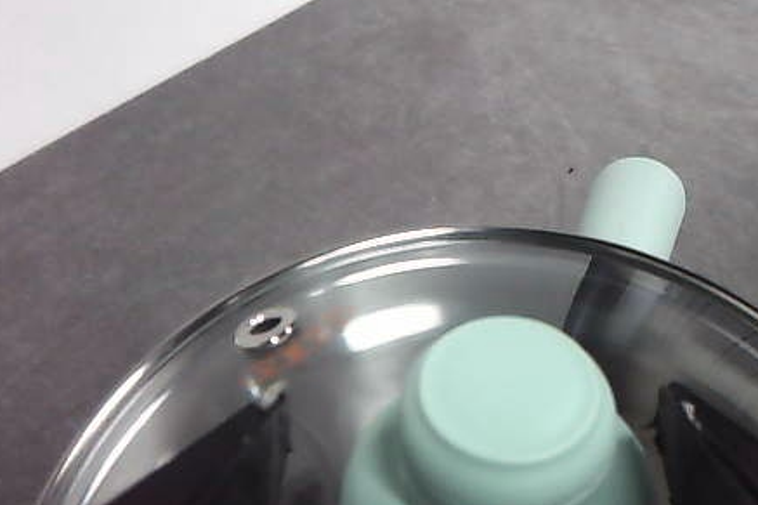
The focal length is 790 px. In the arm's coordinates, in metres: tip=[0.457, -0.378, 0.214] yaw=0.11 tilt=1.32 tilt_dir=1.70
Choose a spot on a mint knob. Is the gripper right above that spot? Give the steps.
Mint knob: pixel (503, 472)
Spot straight below the gripper: (479, 412)
Offset right in the picture ≈ 0.003 m
Offset up in the picture ≈ -0.018 m
Picture right, in the arm's axes = (cos(yaw), sin(yaw)) = (cos(0.11), sin(0.11)) = (0.994, 0.110)
Picture up, in the arm's axes = (-sin(yaw), cos(yaw)) = (-0.110, 0.994)
Move = offset right · picture right + offset up · picture up = 0.003 · (0.994, 0.110) + (-0.018) · (-0.110, 0.994) = (0.005, -0.018) m
New position = tip + move = (0.457, -0.378) + (0.005, -0.018) = (0.462, -0.396) m
Length of the move = √(0.005² + (-0.018)²) = 0.019 m
Lined up (within 0.02 m)? 0.019 < 0.02, so yes
